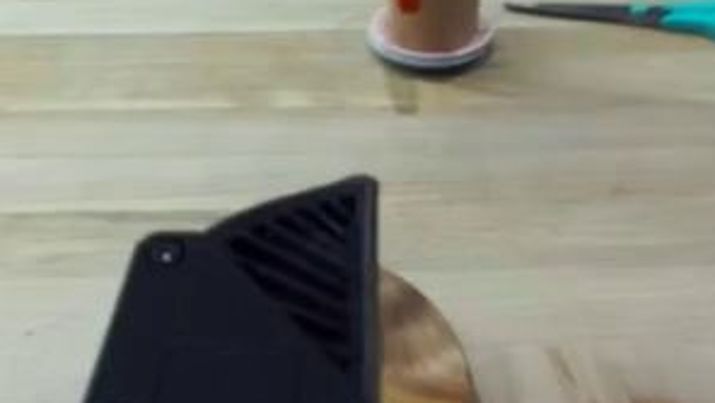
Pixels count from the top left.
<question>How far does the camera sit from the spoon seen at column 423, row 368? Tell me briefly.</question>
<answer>The spoon seen at column 423, row 368 sits about 35.1 centimeters away.</answer>
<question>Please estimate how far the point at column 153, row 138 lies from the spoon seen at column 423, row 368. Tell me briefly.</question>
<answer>About 23.0 centimeters apart.</answer>
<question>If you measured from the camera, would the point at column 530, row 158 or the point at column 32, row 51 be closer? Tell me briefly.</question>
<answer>Closer: the point at column 530, row 158</answer>
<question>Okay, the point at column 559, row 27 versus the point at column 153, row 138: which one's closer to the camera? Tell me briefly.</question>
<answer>It looks like the point at column 153, row 138 is nearer.</answer>
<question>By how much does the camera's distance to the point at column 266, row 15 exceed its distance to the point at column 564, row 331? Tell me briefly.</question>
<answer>About 22.2 centimeters further away.</answer>
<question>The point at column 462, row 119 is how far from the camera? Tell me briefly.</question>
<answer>50.9 centimeters.</answer>
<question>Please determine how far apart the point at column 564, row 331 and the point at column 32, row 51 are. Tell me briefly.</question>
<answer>Somewhere around 39.0 centimeters.</answer>
